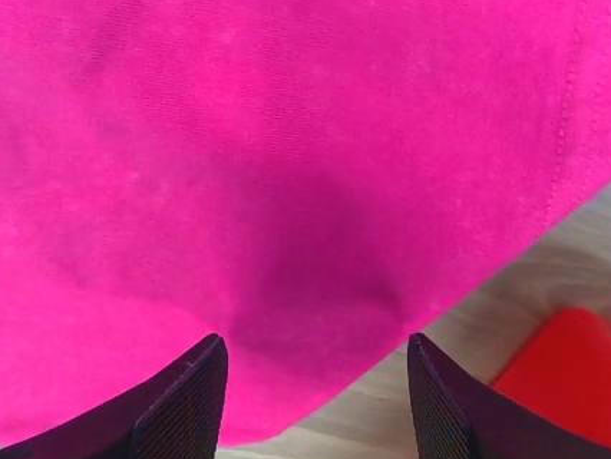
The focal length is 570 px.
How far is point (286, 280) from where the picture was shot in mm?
157

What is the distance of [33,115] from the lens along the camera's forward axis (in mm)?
129

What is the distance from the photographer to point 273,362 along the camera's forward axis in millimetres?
171

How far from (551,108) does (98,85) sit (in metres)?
0.107

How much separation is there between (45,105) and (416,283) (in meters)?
0.104

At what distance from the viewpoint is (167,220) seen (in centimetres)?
14.5

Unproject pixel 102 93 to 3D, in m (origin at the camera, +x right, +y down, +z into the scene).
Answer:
(-0.044, -0.029, 0.126)

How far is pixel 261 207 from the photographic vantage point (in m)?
0.145

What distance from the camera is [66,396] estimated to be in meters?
0.171

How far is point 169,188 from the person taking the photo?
14.1 centimetres

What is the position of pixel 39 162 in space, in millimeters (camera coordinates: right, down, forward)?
(-62, -15, 135)

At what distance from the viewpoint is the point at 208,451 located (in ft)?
0.412

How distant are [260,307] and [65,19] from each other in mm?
85

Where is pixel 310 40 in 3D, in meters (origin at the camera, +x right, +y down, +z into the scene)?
(0.001, -0.041, 0.126)

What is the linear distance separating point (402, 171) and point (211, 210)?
4.9 centimetres

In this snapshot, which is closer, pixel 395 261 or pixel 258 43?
pixel 258 43

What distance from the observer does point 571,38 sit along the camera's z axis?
13.2 centimetres

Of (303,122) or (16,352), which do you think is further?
(16,352)

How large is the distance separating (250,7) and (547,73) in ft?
0.235

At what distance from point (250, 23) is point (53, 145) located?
5.3cm
